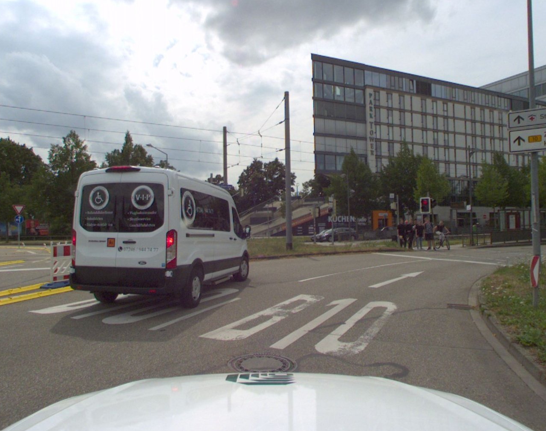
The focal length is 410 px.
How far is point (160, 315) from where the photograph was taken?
703 cm

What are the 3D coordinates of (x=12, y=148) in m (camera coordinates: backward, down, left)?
(-63.23, -10.39, 41.04)

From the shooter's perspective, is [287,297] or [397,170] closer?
[287,297]

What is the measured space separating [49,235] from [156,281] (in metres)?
66.4

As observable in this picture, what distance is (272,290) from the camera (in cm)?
999

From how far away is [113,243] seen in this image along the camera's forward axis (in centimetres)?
658

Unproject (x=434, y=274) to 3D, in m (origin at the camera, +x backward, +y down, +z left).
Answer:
(-13.36, 1.84, -5.10)

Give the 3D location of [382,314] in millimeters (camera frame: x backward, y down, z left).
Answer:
(-7422, 1741, -1920)

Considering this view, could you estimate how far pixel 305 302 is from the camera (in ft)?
27.4

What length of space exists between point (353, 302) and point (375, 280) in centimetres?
362

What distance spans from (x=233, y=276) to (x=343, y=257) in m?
9.45

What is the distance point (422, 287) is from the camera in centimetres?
1055

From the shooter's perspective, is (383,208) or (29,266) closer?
(29,266)

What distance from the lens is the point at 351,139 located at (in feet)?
231

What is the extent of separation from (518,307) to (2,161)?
7152cm

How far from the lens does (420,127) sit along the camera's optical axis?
3063 inches

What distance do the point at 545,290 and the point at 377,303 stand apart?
3.51 meters

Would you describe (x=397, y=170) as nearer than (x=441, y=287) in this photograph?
No

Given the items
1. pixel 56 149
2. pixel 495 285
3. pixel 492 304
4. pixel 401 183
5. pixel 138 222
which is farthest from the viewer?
pixel 401 183

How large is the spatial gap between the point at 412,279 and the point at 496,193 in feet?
135

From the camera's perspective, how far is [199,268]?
7.87m

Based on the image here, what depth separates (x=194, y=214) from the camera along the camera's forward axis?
7.62 meters

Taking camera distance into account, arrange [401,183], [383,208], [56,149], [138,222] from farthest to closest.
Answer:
[383,208] > [401,183] > [56,149] > [138,222]
